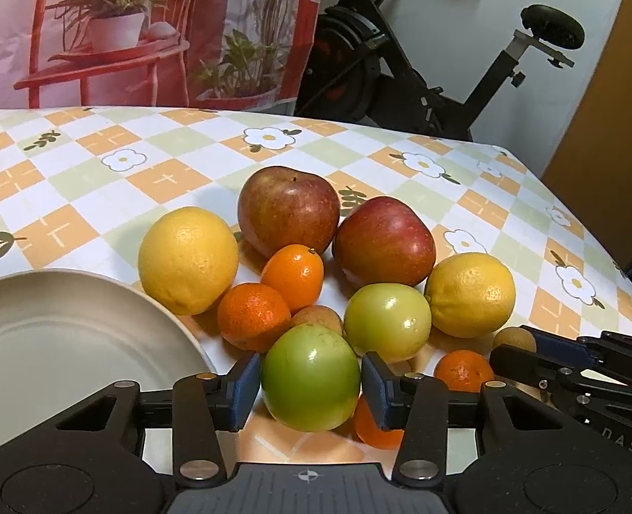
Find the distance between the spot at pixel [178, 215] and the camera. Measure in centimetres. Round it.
19 cm
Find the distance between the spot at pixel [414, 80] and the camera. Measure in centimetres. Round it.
96 cm
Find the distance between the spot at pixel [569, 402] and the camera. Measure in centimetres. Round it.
14 cm
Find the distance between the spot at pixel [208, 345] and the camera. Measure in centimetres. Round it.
19 cm
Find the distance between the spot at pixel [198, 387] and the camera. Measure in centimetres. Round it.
9 cm
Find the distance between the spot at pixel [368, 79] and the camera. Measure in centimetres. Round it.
120 cm
